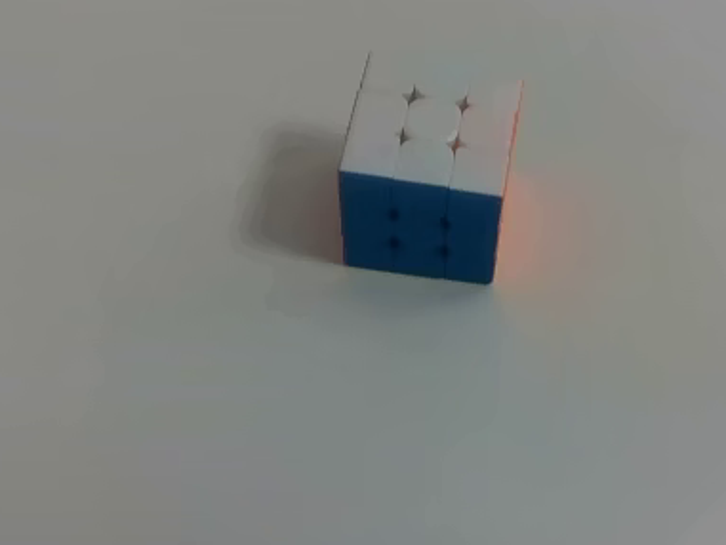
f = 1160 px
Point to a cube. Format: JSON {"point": [429, 187]}
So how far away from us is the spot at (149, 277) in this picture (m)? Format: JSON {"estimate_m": 0.427}
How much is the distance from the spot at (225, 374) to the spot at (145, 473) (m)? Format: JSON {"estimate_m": 0.043}
